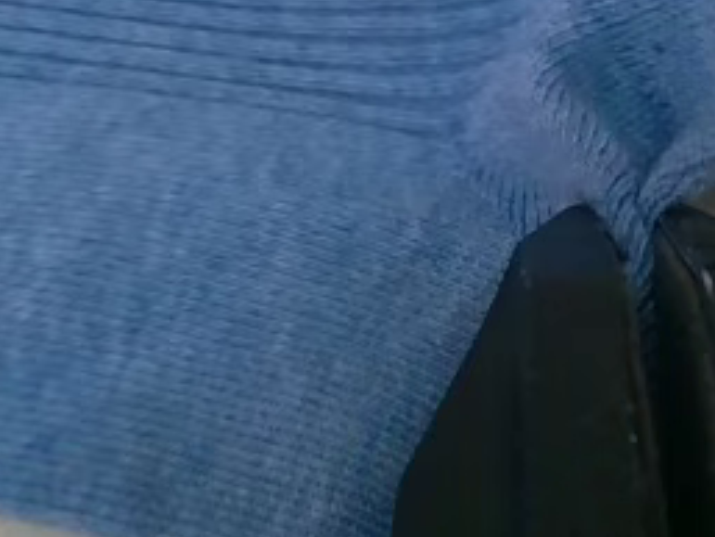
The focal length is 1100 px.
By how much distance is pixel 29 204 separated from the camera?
0.351ft

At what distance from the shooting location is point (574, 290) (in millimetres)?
76

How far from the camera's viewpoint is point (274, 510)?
0.087m

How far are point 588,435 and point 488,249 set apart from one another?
36 mm

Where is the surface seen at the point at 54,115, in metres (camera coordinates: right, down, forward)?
(-0.030, -0.015, 0.114)

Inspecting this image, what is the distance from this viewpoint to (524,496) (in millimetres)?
62

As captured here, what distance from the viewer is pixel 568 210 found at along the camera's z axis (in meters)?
0.092

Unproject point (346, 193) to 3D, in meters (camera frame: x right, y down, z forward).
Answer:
(-0.001, -0.007, 0.103)

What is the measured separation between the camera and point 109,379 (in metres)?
0.095

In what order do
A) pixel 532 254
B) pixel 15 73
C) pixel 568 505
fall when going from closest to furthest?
1. pixel 568 505
2. pixel 532 254
3. pixel 15 73

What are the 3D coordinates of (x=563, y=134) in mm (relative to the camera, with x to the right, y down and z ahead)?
(18, -12, 96)

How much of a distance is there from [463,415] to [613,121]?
3.9 cm

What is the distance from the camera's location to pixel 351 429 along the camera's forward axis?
3.54 inches

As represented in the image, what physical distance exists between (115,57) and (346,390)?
0.154 feet

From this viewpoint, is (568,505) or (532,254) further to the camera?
(532,254)

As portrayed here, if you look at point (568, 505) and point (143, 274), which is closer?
point (568, 505)

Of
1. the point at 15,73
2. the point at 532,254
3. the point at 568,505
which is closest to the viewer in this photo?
the point at 568,505

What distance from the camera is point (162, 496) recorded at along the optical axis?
0.089m

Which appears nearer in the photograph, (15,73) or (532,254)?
(532,254)

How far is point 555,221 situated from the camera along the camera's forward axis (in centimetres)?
8.9

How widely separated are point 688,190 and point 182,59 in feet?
0.177

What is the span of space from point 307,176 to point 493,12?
2.6cm
